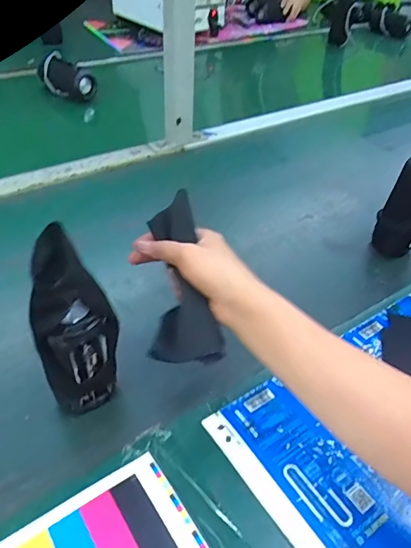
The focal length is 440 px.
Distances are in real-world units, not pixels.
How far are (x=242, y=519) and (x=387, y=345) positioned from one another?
25.8 cm

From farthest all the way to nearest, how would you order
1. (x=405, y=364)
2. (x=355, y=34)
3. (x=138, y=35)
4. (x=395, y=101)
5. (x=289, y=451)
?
(x=355, y=34) > (x=138, y=35) > (x=395, y=101) > (x=405, y=364) > (x=289, y=451)

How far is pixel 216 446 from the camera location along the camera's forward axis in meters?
0.415

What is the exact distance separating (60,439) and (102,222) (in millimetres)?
411

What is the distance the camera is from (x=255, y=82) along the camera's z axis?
61.20 inches

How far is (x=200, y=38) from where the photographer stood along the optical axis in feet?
4.188

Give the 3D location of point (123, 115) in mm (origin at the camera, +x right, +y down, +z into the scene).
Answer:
(-277, -536, 1486)

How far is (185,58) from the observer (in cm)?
74.2

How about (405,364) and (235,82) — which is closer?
(405,364)

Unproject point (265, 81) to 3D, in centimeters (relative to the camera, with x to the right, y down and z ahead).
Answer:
(21.3, -68.2, 155.9)

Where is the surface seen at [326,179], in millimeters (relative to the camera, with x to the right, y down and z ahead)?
(213, -167, 775)

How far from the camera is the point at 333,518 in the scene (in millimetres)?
374

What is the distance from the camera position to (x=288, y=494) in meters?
0.387

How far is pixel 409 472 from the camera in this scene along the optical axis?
310 mm

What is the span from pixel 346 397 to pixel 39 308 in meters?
0.250

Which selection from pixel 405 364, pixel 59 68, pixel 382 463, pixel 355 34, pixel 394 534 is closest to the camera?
pixel 382 463

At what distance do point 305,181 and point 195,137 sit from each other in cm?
23.1

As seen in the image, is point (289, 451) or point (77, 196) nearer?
point (289, 451)

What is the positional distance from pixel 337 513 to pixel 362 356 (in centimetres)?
14.4

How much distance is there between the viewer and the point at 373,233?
0.649m

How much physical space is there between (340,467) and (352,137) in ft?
2.223

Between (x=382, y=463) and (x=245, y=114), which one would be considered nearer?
(x=382, y=463)

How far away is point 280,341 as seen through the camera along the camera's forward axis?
0.368 metres
